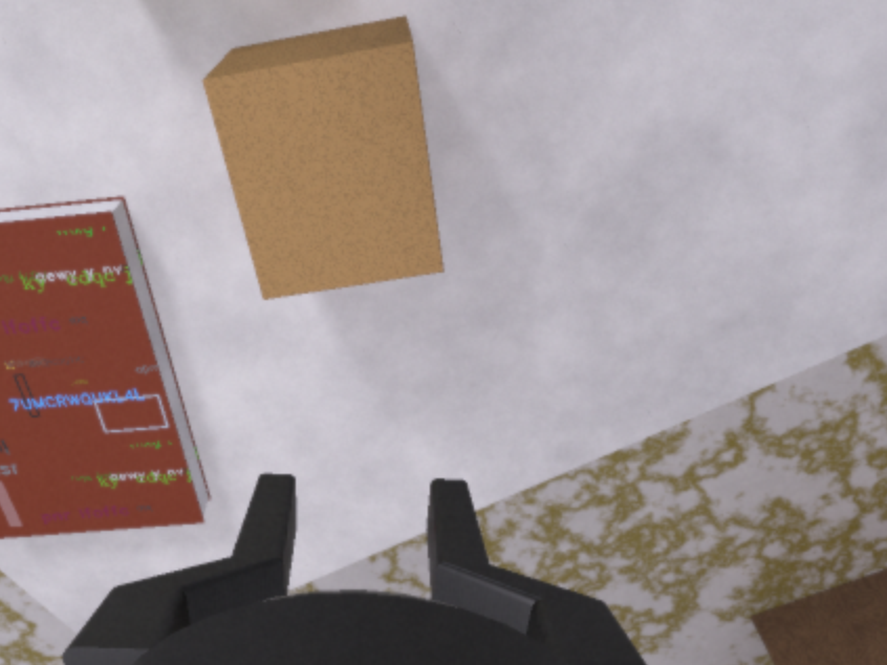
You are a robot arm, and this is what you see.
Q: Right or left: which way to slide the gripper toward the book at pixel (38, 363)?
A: left
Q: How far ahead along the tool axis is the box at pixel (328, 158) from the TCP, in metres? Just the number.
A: 0.243
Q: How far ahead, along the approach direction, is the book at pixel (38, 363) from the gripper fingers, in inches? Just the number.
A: 12.0
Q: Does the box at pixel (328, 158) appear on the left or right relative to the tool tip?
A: left
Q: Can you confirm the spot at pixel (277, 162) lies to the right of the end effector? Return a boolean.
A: False
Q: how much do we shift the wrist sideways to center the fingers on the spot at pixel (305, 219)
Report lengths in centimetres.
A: 3.4 to the left
